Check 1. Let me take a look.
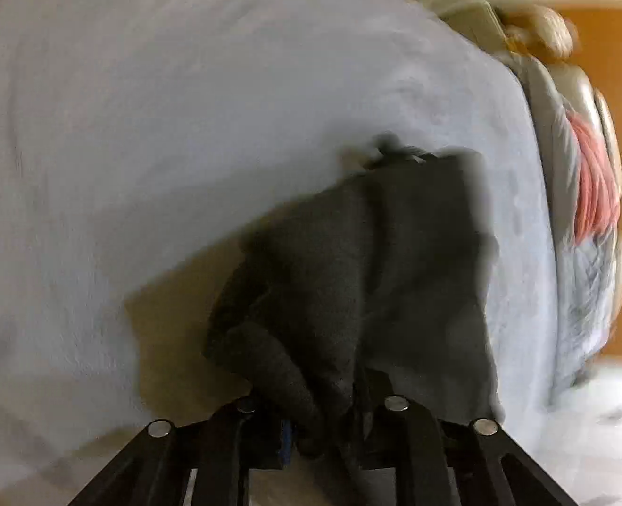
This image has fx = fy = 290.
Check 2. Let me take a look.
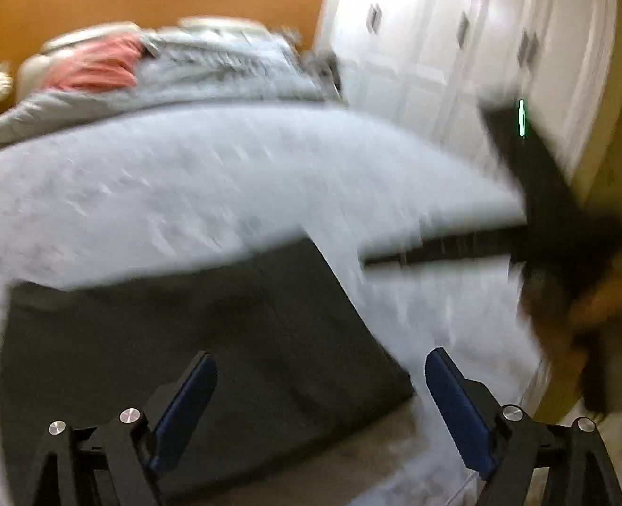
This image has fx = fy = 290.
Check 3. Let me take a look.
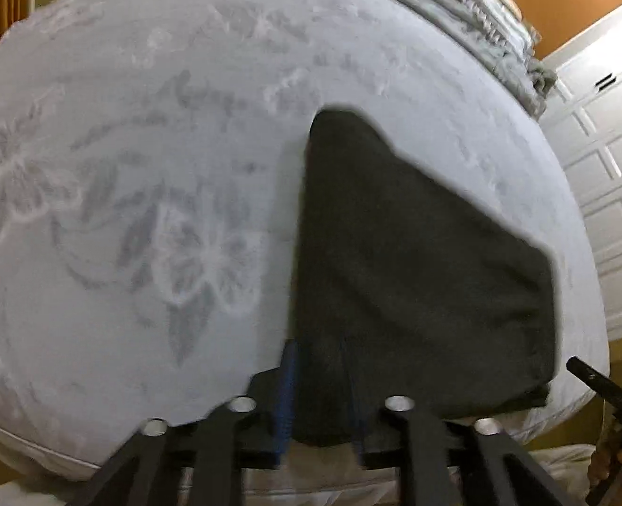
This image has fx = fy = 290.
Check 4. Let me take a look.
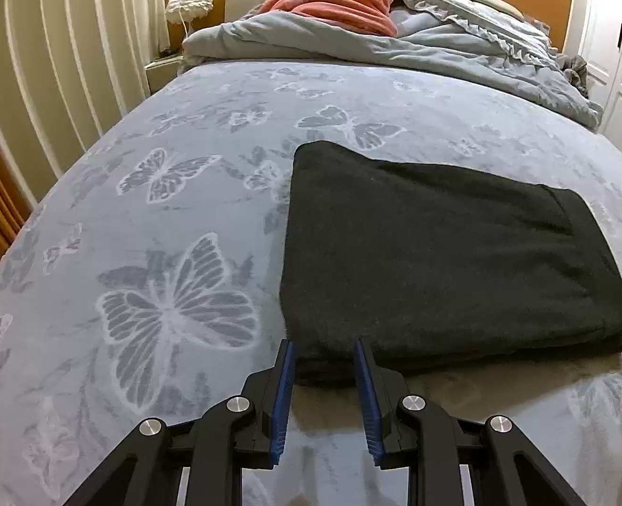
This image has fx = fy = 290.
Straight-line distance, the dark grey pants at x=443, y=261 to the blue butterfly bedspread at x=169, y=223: 10 inches.
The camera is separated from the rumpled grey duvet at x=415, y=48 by 30 inches.
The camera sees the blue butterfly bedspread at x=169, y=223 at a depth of 11 inches.
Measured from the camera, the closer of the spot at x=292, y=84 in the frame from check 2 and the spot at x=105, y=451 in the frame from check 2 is the spot at x=105, y=451 in the frame from check 2.
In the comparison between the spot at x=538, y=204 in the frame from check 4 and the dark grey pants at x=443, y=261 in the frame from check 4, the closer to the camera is the dark grey pants at x=443, y=261 in the frame from check 4.
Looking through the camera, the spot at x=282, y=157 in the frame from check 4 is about 14 inches away.
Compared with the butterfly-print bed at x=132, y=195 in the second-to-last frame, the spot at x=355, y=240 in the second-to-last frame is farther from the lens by 2 inches.
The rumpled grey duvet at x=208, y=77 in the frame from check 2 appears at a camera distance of 47 inches.
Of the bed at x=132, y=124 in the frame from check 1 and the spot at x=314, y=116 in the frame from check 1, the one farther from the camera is the spot at x=314, y=116 in the frame from check 1.
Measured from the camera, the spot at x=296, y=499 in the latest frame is 5 inches away.
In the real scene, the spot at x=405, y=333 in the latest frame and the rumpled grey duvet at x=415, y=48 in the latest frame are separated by 39 inches, point to point.
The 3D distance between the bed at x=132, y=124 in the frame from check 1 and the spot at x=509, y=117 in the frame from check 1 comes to 21 inches.
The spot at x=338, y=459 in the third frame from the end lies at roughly 6 inches from the camera.
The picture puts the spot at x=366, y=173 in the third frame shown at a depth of 9 inches.
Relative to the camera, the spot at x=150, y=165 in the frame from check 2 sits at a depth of 18 inches.
